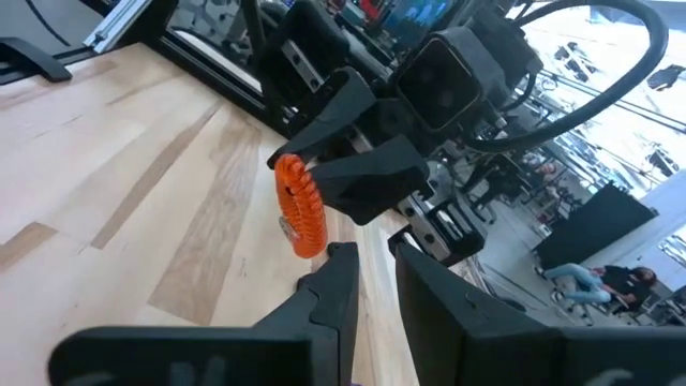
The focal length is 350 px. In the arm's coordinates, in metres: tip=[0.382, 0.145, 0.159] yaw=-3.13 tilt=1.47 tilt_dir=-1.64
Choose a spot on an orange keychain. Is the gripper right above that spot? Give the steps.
Orange keychain: at (303, 220)
Where the gripper would land: below the image
Gap right in the image ~ -0.016 m
Gap up in the image ~ 0.039 m
Image right, in the arm's axes = (cos(yaw), sin(yaw)) = (cos(-3.13), sin(-3.13)) = (-1.000, -0.012)
Image up, in the arm's axes = (-sin(yaw), cos(yaw)) = (0.012, -1.000)
Move = gap right * image right + gap up * image up = -0.016 * (-1.000, -0.012) + 0.039 * (0.012, -1.000) = (0.016, -0.039) m
Goal = tip + move = (0.382, 0.145) + (0.016, -0.039) = (0.398, 0.106) m
Distance to move = sqrt(0.016**2 + (-0.039)**2) = 0.042 m
Lined up (within 0.02 m)? 0.042 >= 0.02, so no
